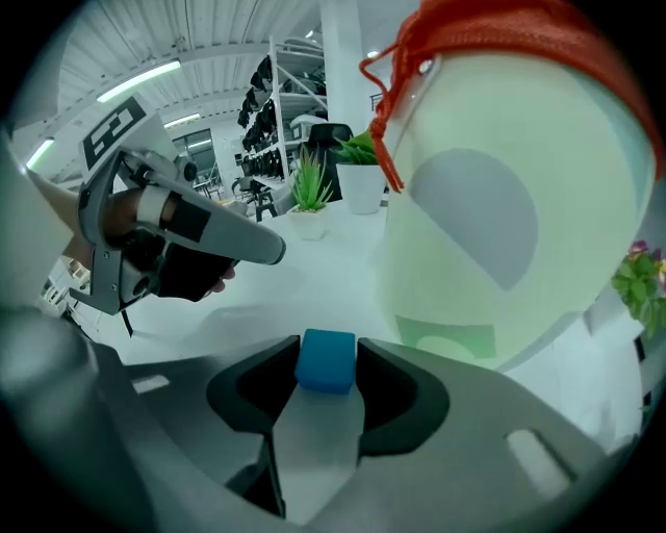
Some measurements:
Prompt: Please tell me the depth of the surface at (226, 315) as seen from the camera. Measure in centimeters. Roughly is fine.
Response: 14 cm

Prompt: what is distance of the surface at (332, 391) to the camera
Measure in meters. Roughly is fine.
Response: 0.09 m

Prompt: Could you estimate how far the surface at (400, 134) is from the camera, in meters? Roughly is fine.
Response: 0.06 m

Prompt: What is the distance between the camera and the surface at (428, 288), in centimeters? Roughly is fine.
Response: 7 cm

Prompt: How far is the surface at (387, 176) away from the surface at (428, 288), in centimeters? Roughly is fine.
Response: 6 cm

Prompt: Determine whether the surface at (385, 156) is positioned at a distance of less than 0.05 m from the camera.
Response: No

